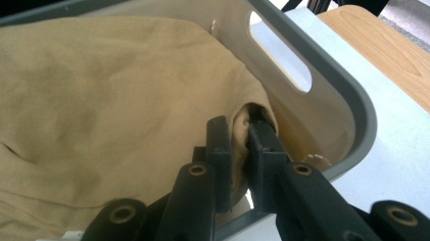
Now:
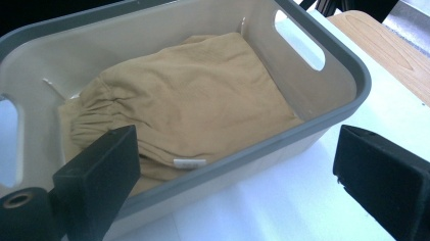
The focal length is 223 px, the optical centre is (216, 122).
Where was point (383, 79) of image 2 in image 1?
[386, 90]
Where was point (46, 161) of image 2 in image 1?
out of view
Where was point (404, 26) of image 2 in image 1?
[402, 16]
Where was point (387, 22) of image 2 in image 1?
[384, 13]
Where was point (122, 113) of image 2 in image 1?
[45, 159]
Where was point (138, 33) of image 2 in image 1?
[76, 46]
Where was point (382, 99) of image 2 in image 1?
[386, 118]
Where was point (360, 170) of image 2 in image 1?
on the gripper
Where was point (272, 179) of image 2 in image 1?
[247, 234]
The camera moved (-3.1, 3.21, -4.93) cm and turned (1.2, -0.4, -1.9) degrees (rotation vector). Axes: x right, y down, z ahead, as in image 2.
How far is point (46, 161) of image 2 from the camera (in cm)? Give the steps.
Match in image 1: out of view, so can't triangulate
Depth ~ 19.7 cm
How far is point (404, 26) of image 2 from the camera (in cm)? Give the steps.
Match in image 1: (402, 16)
Lens distortion: small
With the camera's turn undone = (402, 16) rotated by (-1.2, 0.4, 1.9) degrees = (406, 27)
Shift in x = 406 - 404 = 2 px, too small to triangulate
Depth ~ 130.3 cm
